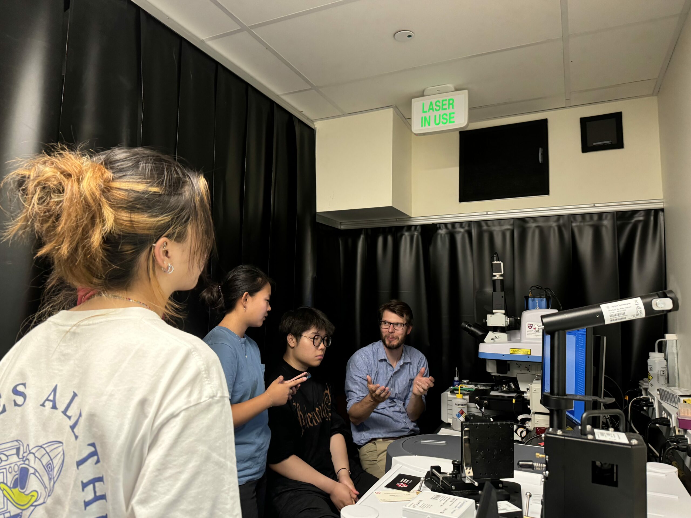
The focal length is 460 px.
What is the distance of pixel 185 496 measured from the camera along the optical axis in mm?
605

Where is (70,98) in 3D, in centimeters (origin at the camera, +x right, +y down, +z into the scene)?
(-99, -58, 165)

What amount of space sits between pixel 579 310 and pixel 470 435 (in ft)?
1.61

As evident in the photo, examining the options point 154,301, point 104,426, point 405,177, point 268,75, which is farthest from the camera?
point 405,177

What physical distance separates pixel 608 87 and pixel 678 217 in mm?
938

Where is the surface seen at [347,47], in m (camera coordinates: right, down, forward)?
(0.01, -1.09, 2.35)

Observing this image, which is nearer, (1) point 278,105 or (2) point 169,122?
(2) point 169,122

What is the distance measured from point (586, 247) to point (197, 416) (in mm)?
2951

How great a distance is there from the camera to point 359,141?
3.16 m

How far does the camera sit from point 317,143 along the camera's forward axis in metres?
3.31

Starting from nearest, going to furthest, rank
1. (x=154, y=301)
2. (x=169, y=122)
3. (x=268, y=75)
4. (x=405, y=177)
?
(x=154, y=301) → (x=169, y=122) → (x=268, y=75) → (x=405, y=177)

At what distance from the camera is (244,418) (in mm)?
1744

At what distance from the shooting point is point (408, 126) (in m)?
3.40

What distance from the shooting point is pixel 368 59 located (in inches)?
96.9

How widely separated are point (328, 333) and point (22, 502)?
1785mm

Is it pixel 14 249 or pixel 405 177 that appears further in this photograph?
pixel 405 177

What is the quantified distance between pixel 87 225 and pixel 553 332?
3.02 feet

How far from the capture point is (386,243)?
3.57 meters

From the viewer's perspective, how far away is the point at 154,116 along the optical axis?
1989 millimetres

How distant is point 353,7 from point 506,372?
195 centimetres

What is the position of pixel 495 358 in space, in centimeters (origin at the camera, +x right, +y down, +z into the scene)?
(76, 51, 233)

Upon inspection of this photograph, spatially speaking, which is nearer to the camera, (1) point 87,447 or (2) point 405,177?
(1) point 87,447

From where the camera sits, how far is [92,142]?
5.59ft
